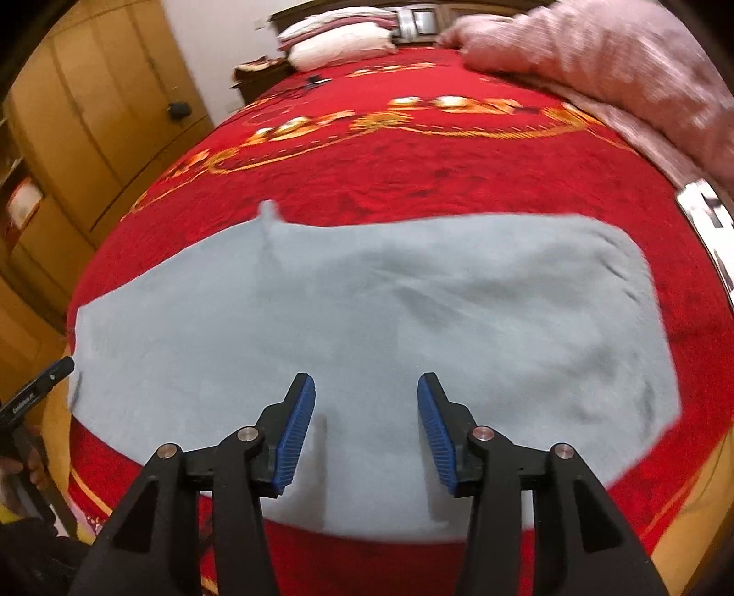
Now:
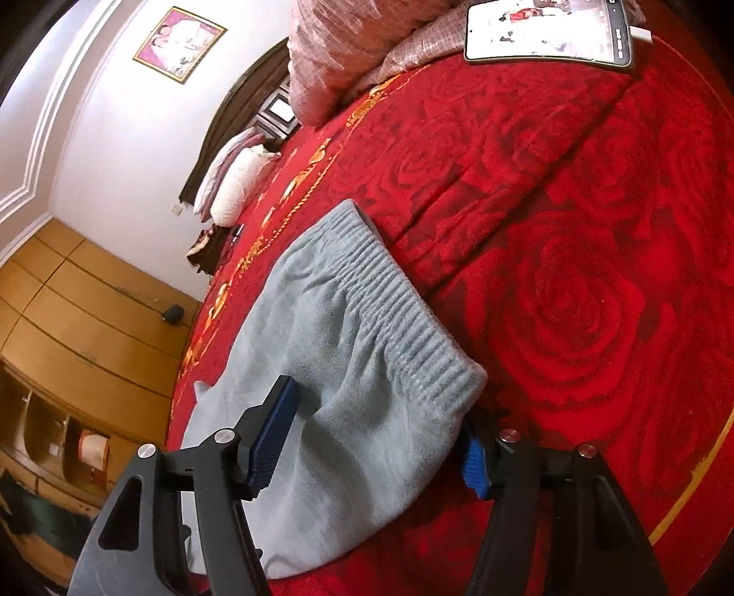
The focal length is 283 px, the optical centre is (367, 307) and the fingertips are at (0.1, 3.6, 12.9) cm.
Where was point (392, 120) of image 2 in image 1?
[613, 172]
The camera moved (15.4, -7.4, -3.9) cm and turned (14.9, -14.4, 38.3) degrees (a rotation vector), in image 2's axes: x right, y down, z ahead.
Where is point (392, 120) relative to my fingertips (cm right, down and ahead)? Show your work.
Same point in image 1: (613, 172)
Lens distortion: too large to triangulate
Depth ≈ 22.9 cm
Right of the camera ≈ 2.4 cm
Down from the camera ≈ -18.1 cm
Offset = (right, down, depth) - fingertips = (2.4, -18.1, 22.9) - (0.1, 3.6, 12.9) = (2.3, -21.7, 10.0) cm
Between the fingers? no
